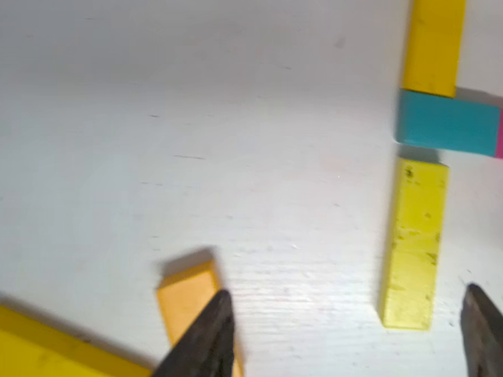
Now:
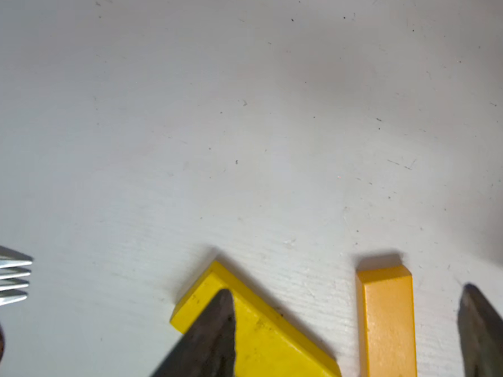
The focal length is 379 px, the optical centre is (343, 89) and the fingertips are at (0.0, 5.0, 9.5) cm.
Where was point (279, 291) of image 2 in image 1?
[80, 317]
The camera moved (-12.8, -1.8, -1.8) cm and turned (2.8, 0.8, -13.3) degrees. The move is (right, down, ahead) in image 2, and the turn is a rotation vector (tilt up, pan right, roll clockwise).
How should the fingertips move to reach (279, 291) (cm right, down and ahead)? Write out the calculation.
In image 1: (80, 317)
Lens distortion: small
With the camera's turn undone = (80, 317) rotated by (-2.8, -0.8, 13.3) degrees = (15, 275)
Shift in x = 15 - 279 = -264 px
Pixels from centre = 15 - 343 = -328 px
Depth = (focal length * move right - pixels from centre * move ahead) / shift = (379 * (-12.8) - (-328) * (-1.8)) / (-264) = (-4851.2 - 590.4) / (-264) = -5441.6 / (-264) = 20.6 cm
Right of the camera: about -3.4 cm
Down from the camera: about 10.3 cm
Offset = (right, down, depth) - fingertips = (-3.4, 10.3, 20.6) - (0.0, 5.0, 9.5) = (-3.4, 5.3, 11.1) cm
Would the fingertips close on that exact spot? no
